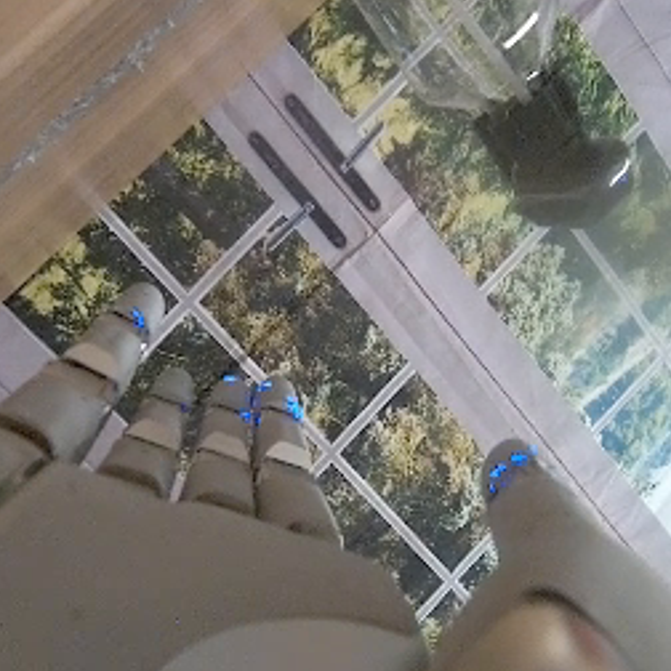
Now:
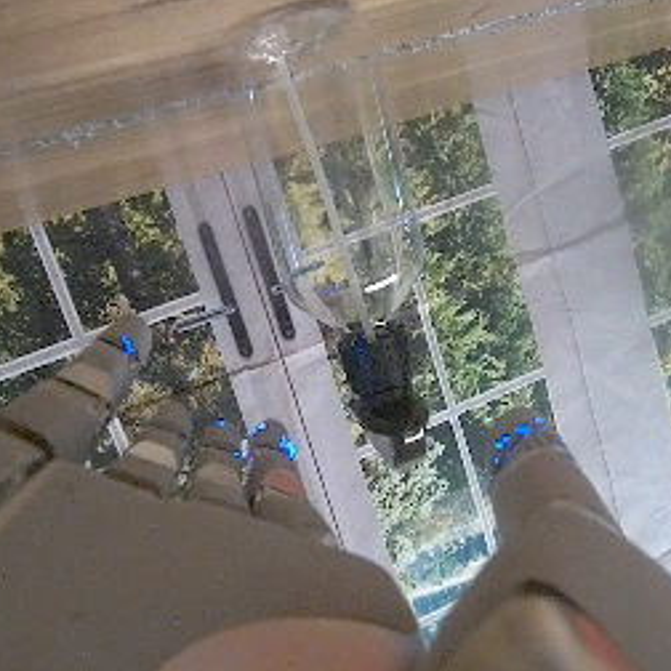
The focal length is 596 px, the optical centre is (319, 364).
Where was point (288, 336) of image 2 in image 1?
[374, 207]
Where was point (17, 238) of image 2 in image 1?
[92, 231]
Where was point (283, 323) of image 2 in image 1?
[364, 196]
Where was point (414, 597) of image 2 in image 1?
[584, 405]
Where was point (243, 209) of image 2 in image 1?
[283, 100]
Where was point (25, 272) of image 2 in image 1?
[113, 260]
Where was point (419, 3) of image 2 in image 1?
out of view
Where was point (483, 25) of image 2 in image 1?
out of view
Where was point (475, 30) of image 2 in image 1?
out of view
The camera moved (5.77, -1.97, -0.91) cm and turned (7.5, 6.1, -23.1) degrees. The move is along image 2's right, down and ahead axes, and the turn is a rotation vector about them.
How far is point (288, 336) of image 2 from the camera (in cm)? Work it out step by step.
In image 1: (374, 207)
Lens distortion: small, but non-square pixels can throw off triangulation
Estimated depth ≈ 59.0 cm
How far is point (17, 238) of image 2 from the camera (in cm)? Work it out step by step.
In image 1: (92, 231)
Lens distortion: small, but non-square pixels can throw off triangulation
Estimated depth ≈ 52.1 cm
